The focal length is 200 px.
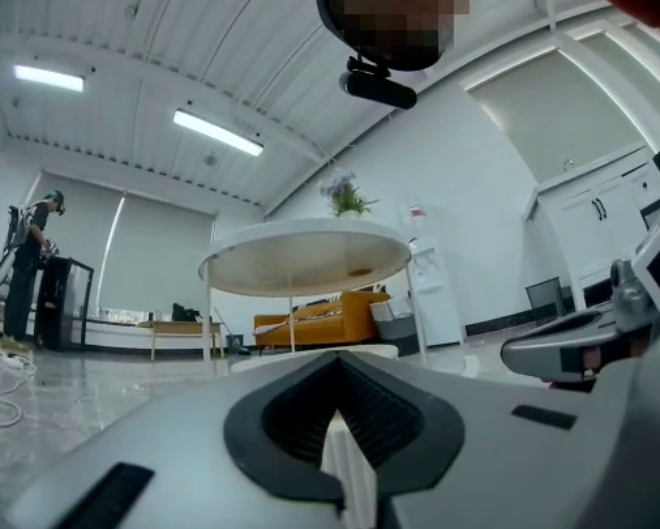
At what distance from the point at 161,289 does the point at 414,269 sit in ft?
11.477

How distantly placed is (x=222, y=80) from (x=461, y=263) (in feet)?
10.504

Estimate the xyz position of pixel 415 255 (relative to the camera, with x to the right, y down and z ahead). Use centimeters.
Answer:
(70.1, -7.0, 153.6)

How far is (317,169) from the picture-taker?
2.980 metres

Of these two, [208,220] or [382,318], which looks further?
[208,220]

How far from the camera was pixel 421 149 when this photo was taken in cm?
188.2

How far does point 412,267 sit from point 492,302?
736 mm

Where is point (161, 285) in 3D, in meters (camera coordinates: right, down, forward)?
(-2.652, 0.365, 2.561)

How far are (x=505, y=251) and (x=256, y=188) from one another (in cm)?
387.4

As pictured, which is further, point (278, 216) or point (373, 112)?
point (278, 216)

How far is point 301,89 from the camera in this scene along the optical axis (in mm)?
1879

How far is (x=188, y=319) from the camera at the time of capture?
2576 mm

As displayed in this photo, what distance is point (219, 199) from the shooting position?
3.426 m

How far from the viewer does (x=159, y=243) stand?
2652 mm

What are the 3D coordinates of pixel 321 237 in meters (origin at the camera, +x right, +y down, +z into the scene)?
(-0.015, -0.049, 0.345)

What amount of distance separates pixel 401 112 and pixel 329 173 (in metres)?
1.378

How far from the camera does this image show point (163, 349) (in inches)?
87.46

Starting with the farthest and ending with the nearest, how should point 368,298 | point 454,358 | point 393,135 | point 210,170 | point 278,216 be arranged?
point 278,216, point 210,170, point 393,135, point 368,298, point 454,358

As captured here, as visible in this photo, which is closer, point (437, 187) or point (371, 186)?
point (437, 187)

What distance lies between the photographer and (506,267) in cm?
126.9

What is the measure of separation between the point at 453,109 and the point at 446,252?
5.496ft

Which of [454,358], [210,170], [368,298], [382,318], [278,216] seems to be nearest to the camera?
[454,358]

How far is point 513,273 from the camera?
48.36 inches
